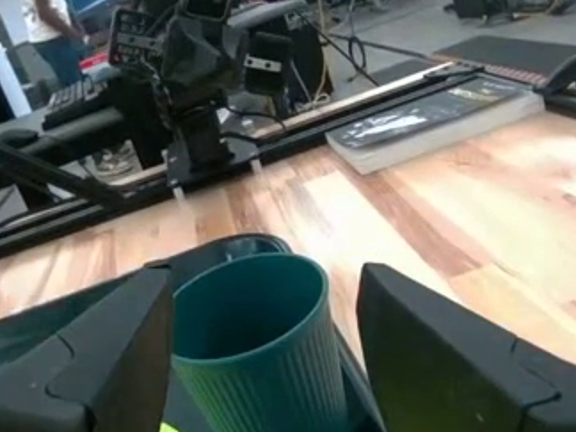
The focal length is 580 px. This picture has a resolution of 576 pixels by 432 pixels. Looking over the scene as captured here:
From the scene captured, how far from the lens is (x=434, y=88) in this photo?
0.795 metres

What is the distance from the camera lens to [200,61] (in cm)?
54.5

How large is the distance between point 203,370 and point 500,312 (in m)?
0.222

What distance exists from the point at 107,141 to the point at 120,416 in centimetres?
116.4

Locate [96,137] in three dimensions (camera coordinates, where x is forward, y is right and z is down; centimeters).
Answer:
(115.1, -39.4, -16.1)

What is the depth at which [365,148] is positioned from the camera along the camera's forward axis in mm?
670

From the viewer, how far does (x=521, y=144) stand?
0.595m

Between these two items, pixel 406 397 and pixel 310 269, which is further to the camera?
pixel 310 269

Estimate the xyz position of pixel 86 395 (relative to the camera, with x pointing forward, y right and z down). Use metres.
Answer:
(0.059, -0.021, 0.019)

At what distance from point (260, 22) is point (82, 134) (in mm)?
660

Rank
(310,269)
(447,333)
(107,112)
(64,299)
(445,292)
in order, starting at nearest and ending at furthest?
(447,333)
(310,269)
(445,292)
(64,299)
(107,112)

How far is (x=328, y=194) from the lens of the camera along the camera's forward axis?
2.046 feet

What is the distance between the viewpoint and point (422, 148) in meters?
0.659

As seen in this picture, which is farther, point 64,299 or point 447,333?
point 64,299

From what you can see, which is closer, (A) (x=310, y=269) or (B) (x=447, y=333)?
(B) (x=447, y=333)

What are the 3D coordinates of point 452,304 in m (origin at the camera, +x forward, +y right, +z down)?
(0.091, 0.024, 0.013)

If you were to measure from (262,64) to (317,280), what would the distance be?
0.383m

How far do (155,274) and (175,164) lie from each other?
2.347 feet

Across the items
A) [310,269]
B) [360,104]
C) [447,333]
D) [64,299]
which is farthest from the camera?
[360,104]

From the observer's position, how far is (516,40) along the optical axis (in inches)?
159.44

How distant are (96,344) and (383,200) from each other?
0.516 m

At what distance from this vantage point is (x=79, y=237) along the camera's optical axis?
0.719 m

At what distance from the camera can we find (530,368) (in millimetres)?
72
